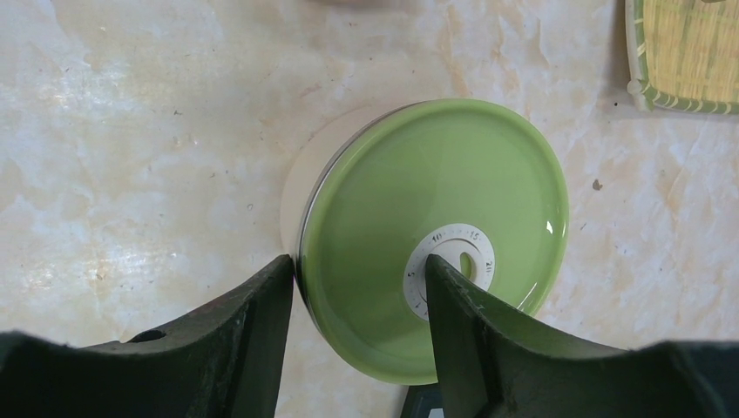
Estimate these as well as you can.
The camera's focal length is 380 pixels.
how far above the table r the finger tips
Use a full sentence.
The fingertips are 5.7 centimetres off the table.
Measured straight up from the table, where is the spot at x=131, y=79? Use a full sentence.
Measured up from the table, the spot at x=131, y=79 is at 0.0 centimetres.
